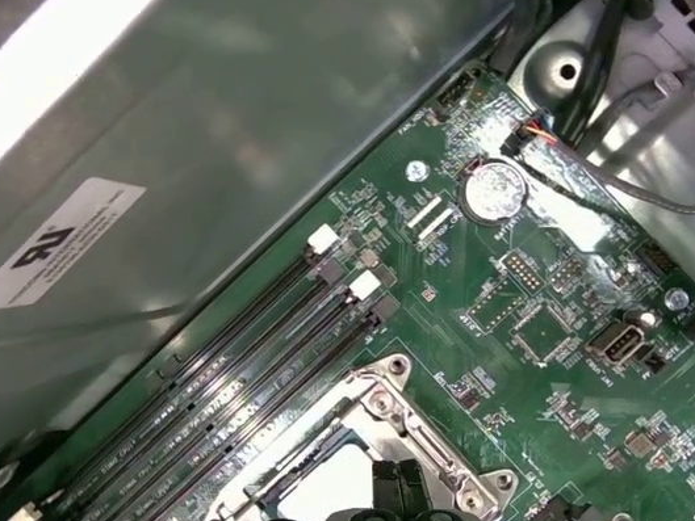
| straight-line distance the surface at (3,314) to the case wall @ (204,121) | 48 mm. |
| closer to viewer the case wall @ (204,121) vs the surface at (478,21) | The case wall @ (204,121). |
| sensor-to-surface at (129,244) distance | 105 mm. |
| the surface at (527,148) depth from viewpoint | 182 mm. |
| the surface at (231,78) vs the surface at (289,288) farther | The surface at (289,288). |
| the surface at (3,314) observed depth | 89 mm. |
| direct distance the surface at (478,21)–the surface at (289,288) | 108 mm. |
